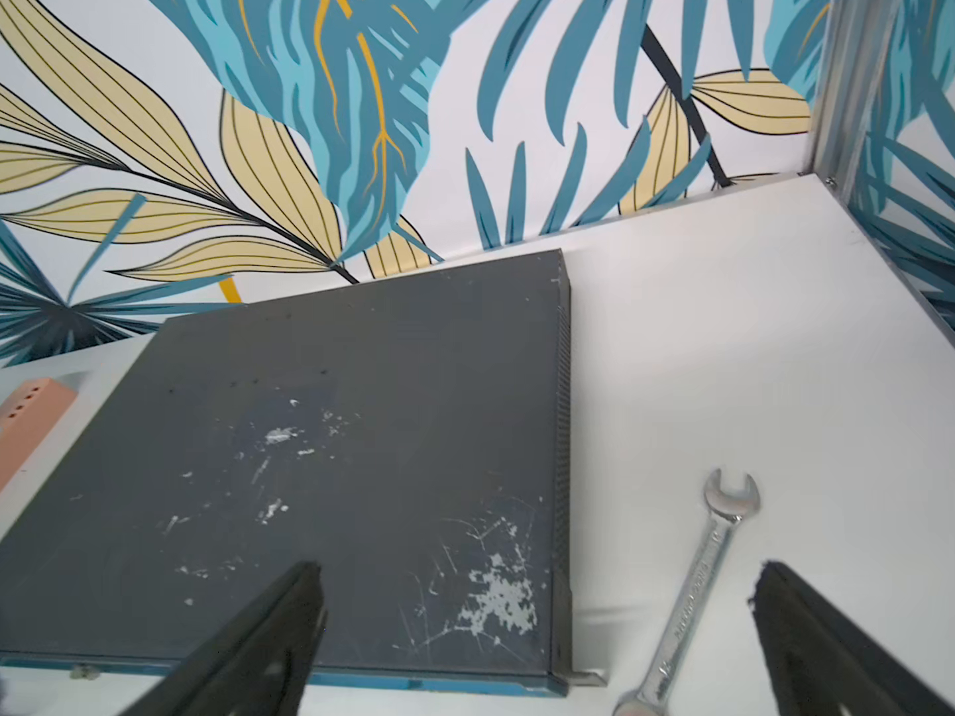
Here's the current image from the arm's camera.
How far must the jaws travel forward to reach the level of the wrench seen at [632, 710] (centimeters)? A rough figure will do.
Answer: approximately 6 cm
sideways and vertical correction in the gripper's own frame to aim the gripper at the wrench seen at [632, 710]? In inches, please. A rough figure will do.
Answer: 2 in right; 6 in down
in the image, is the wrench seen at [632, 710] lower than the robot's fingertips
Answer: yes
